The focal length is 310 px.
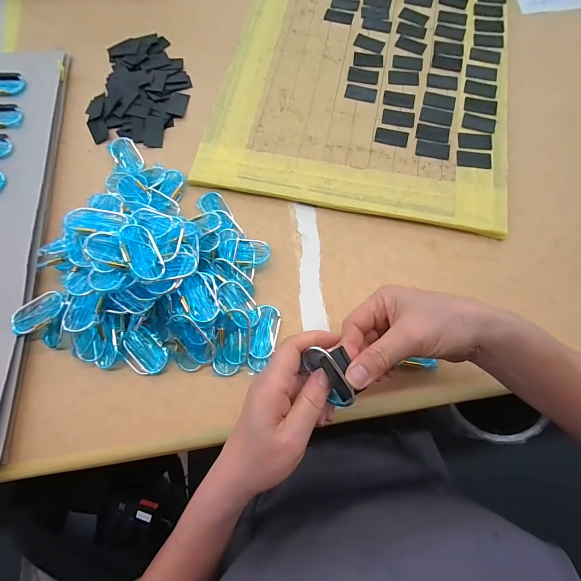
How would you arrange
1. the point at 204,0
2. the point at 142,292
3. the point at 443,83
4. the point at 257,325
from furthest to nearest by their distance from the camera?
the point at 204,0
the point at 443,83
the point at 257,325
the point at 142,292

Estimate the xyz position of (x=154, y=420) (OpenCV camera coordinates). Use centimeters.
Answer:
(-13.6, 13.0, 31.0)

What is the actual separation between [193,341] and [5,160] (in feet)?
1.14

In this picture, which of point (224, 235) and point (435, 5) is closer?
point (224, 235)

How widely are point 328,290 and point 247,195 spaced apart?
0.16m

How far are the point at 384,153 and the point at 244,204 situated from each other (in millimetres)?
194

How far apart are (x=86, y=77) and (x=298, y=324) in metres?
0.47

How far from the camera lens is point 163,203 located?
0.38 meters

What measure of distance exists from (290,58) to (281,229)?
0.878 ft

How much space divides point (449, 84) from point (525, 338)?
1.242 feet

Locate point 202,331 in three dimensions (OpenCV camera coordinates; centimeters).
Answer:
(-8.9, 4.2, 31.6)

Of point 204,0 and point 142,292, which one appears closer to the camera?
point 142,292

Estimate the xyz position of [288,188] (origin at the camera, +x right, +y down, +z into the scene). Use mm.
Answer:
(-2, -127, 388)

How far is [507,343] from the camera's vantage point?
0.24 m

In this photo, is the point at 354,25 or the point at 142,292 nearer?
the point at 142,292

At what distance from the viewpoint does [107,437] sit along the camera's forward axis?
12.07 inches

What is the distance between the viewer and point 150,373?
325mm

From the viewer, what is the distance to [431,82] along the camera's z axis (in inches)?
17.09

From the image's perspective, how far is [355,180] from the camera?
391 mm

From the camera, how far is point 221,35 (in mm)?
478

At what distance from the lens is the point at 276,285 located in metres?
0.36

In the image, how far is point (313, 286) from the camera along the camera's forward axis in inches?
14.11

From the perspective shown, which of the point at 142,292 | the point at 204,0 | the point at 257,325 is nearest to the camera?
the point at 142,292
